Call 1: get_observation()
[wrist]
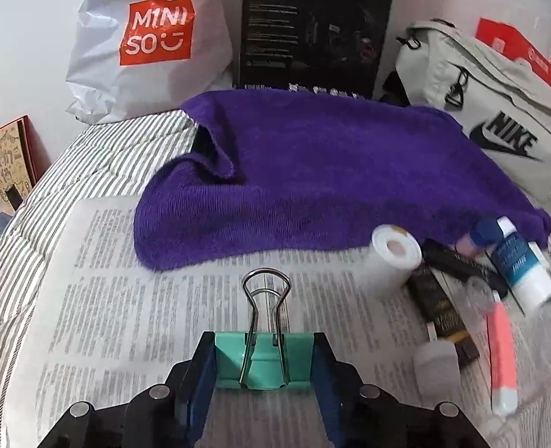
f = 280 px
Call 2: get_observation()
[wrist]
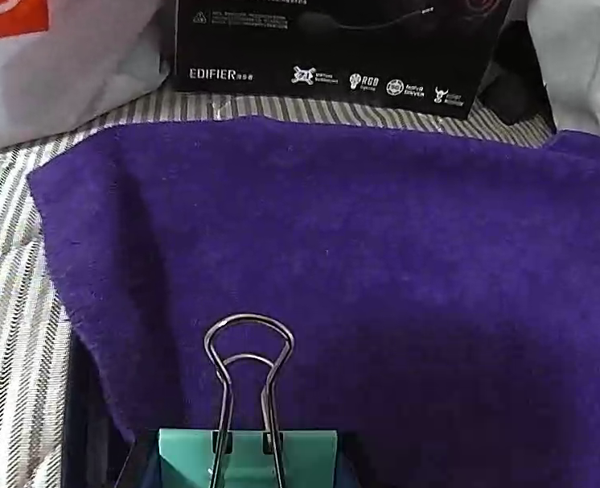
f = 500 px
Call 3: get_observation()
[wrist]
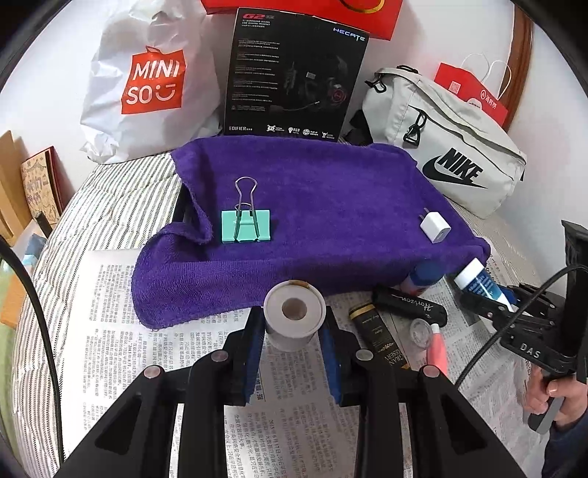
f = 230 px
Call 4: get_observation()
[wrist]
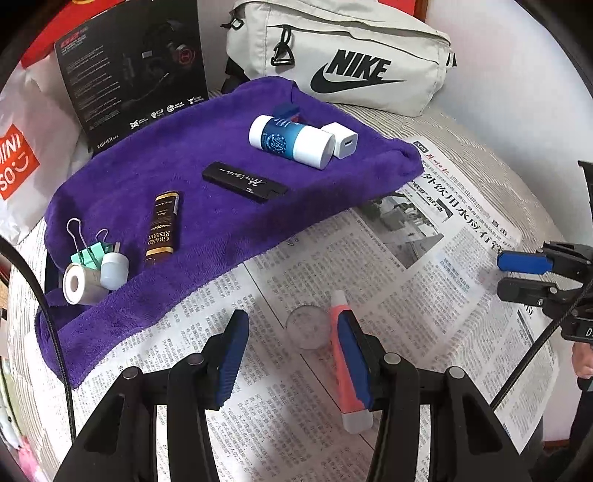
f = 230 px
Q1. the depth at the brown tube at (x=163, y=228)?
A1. Roughly 0.15 meters.

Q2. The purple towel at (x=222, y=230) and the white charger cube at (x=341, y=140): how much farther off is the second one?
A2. Roughly 0.06 meters.

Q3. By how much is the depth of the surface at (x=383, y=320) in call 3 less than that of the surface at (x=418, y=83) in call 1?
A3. 0.19 meters.

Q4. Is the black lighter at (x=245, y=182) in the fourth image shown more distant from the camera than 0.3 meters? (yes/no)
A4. No.

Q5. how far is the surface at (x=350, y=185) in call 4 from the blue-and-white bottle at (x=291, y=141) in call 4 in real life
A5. Roughly 0.07 meters.

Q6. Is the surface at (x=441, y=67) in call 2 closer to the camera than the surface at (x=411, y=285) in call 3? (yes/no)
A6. No.

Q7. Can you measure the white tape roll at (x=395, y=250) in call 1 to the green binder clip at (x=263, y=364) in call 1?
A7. Roughly 0.09 meters.

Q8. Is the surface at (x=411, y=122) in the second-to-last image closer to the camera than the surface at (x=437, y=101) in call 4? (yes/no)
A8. Yes.

